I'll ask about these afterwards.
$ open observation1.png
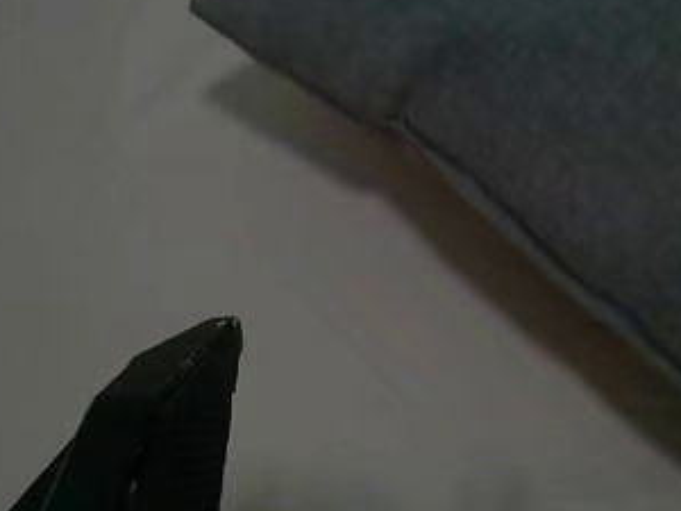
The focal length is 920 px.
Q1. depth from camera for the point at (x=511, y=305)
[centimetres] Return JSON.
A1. {"result_cm": 32.6}

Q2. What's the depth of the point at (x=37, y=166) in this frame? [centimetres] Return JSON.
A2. {"result_cm": 40.3}

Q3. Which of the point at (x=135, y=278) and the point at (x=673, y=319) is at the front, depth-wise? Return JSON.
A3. {"result": "point at (x=673, y=319)"}

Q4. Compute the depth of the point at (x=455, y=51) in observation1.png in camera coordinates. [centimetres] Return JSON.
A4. {"result_cm": 26.9}

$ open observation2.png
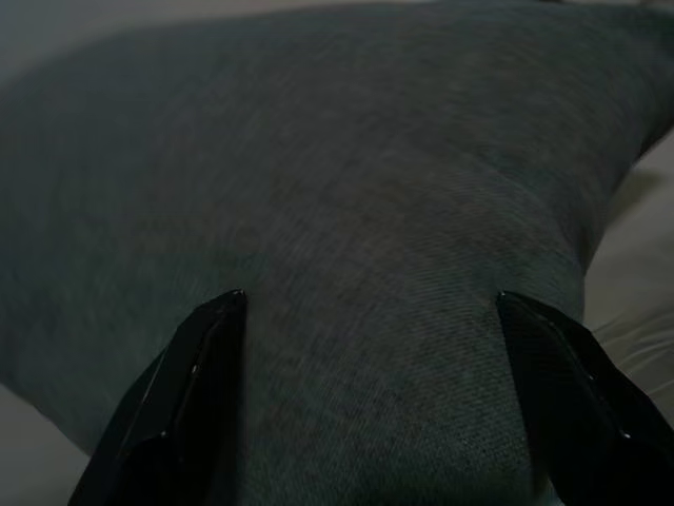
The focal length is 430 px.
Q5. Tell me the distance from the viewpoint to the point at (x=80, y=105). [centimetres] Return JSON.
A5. {"result_cm": 17.5}

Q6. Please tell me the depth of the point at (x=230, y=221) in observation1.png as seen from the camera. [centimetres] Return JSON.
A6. {"result_cm": 37.1}

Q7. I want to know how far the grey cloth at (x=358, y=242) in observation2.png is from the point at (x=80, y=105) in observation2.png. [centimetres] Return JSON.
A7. {"result_cm": 14.0}

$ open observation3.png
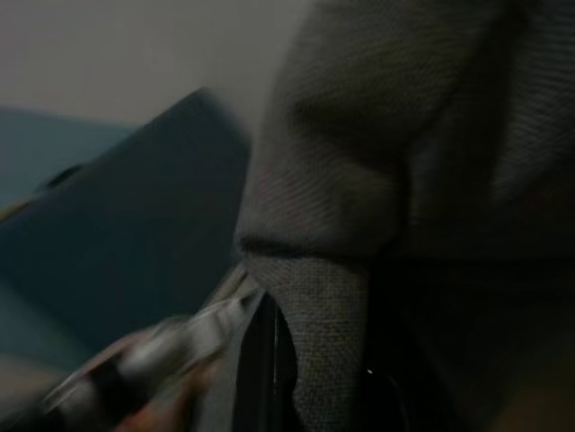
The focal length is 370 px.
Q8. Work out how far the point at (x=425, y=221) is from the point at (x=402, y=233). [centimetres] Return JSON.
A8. {"result_cm": 0.5}

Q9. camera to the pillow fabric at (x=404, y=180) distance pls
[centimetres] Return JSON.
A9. {"result_cm": 6.8}

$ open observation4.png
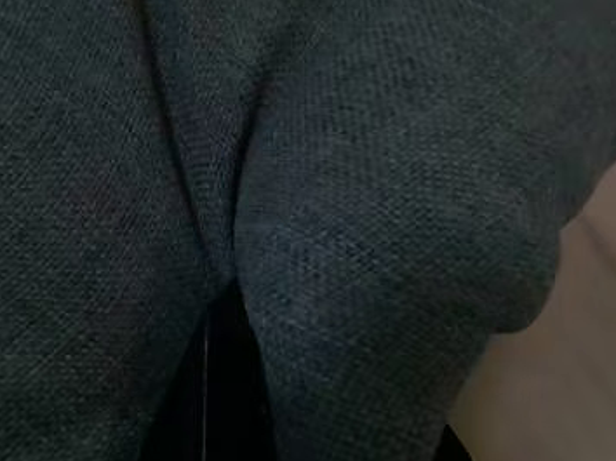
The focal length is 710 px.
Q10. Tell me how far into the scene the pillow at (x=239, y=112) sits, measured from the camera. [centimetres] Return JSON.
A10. {"result_cm": 9.6}

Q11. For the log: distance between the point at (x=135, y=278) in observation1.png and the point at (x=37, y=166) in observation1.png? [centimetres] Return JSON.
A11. {"result_cm": 7.8}

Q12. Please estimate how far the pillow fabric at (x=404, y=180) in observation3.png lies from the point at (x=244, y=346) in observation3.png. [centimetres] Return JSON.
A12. {"result_cm": 4.3}

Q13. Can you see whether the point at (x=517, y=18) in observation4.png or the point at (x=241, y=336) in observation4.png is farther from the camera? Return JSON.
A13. {"result": "point at (x=517, y=18) in observation4.png"}

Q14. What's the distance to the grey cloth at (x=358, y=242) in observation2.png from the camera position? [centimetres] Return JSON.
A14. {"result_cm": 11.2}

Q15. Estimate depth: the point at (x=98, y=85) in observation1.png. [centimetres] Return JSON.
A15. {"result_cm": 42.3}

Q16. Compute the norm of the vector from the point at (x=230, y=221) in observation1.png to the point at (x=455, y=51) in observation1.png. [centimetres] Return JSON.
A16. {"result_cm": 13.6}

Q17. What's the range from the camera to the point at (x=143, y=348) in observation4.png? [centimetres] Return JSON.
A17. {"result_cm": 9.0}

